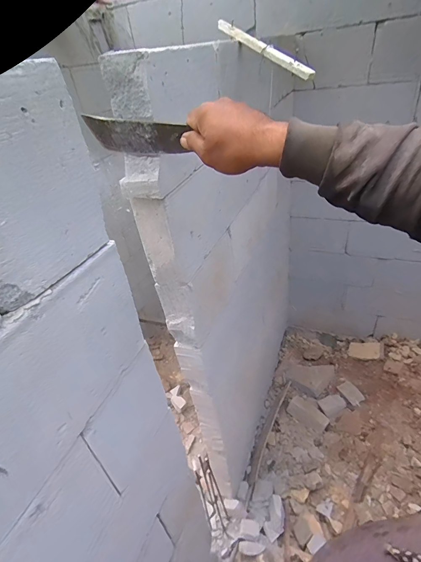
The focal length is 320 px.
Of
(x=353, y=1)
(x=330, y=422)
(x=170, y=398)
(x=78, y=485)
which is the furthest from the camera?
(x=170, y=398)

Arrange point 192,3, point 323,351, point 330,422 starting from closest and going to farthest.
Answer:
point 192,3 < point 330,422 < point 323,351

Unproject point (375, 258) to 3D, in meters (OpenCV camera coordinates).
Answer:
(0.928, -0.126, 1.774)

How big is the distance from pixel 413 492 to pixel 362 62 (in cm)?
177.3

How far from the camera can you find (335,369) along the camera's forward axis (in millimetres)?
1867

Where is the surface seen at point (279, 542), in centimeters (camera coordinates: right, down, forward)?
(27.5, 103.9, 125.6)

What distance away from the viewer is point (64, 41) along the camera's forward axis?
1415 mm

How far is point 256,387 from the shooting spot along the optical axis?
1.793 m

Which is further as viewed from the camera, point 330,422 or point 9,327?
point 330,422

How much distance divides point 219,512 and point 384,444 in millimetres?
808

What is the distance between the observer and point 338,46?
122.6 cm

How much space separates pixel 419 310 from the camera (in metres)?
1.857

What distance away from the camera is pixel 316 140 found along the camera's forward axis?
32.2 cm

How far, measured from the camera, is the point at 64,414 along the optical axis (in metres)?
0.390

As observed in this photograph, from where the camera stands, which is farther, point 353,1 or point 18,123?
point 353,1

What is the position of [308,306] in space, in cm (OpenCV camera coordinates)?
(66.3, 17.2, 213.7)

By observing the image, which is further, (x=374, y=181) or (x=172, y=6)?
(x=172, y=6)

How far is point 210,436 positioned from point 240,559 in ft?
1.907

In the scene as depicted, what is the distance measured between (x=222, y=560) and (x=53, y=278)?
4.681 feet

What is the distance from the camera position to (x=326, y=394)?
174.2cm

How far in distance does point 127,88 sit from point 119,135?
0.223ft

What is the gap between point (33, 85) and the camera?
292 mm

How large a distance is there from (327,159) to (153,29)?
162.2 cm
